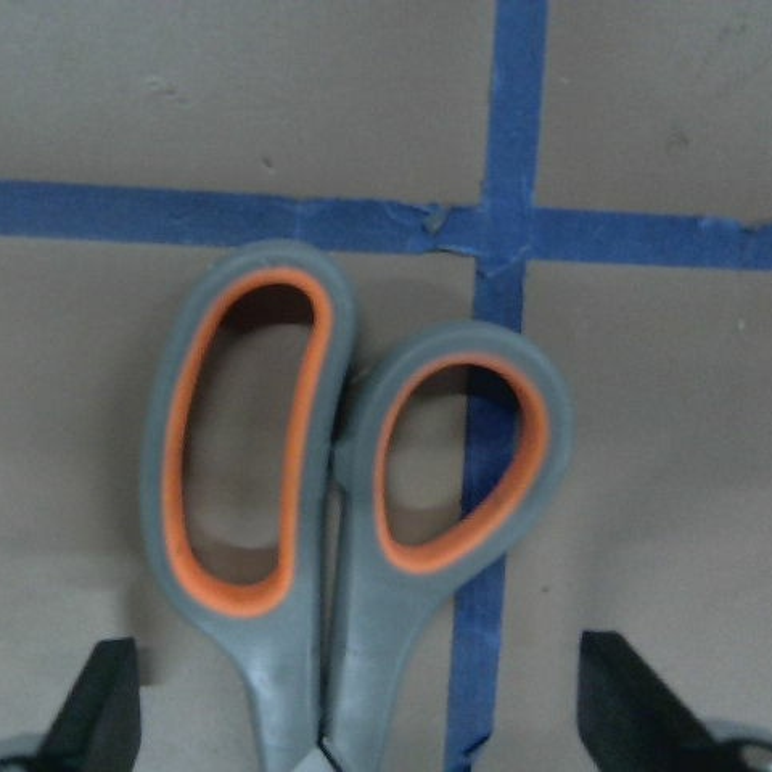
Q: The gripper tips — how far from the scissors located at (314,727)? Roughly is fine.
A: ~0.02m
